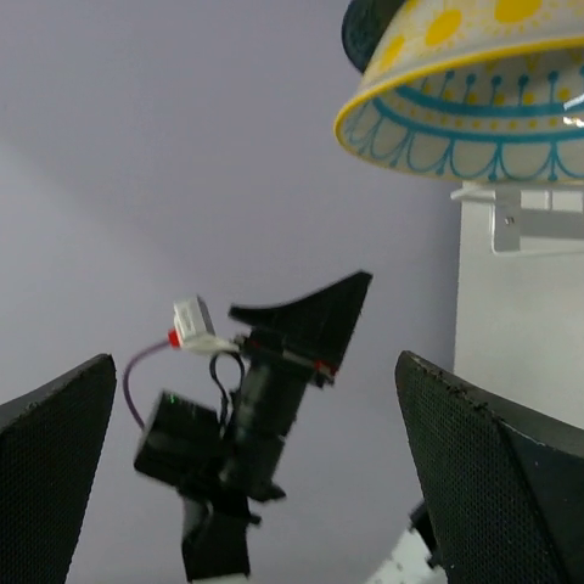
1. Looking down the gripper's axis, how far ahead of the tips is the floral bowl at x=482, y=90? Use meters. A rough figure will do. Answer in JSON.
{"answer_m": 0.10}
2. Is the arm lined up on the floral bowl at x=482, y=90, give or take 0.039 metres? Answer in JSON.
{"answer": false}
